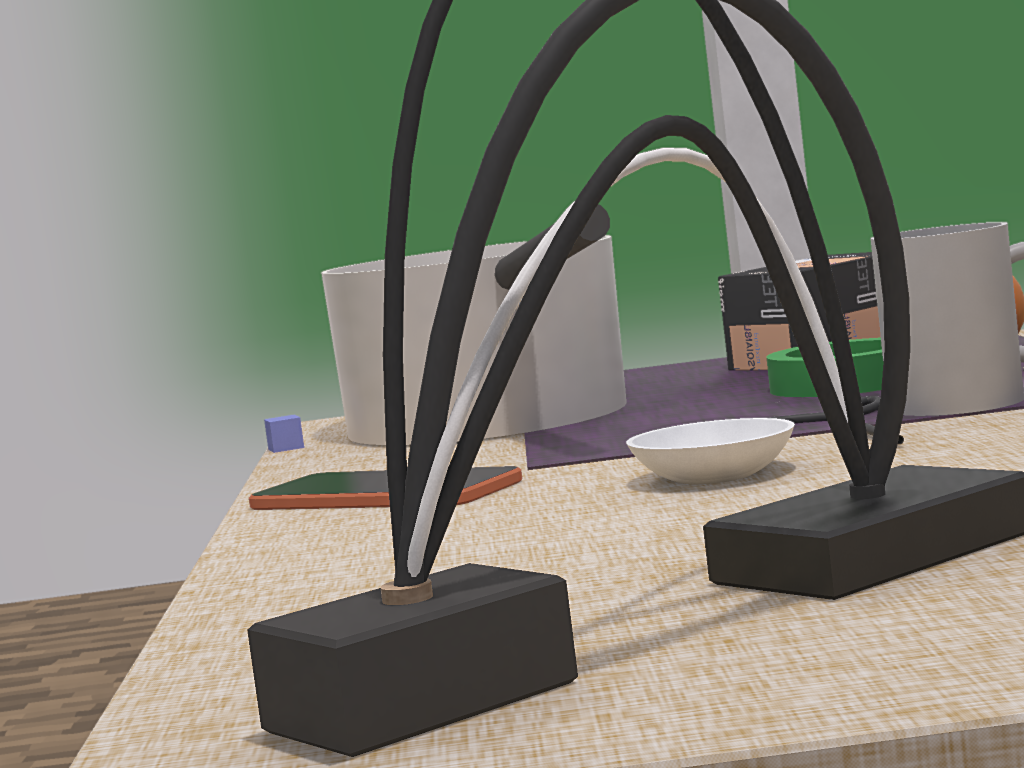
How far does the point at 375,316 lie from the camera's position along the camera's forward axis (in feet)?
4.181

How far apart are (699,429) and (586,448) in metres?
0.121

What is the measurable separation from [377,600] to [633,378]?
2.815ft

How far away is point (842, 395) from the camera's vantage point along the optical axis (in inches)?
31.40

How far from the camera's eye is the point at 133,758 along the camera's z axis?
632mm

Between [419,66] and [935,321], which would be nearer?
[419,66]

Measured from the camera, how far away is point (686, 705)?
2.015ft

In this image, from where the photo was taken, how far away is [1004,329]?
1.124 meters

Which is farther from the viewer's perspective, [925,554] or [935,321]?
[935,321]

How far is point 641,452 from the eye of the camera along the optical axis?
39.45 inches

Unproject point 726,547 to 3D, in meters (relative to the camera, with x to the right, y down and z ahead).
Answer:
(0.084, 0.064, 0.764)

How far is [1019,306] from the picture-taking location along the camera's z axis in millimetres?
1346

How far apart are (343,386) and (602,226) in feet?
0.979

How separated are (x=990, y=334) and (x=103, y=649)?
4247 mm

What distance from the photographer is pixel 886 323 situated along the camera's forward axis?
0.767 meters

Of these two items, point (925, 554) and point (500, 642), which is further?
point (925, 554)

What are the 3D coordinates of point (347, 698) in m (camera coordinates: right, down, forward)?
(-0.050, 0.096, 0.600)
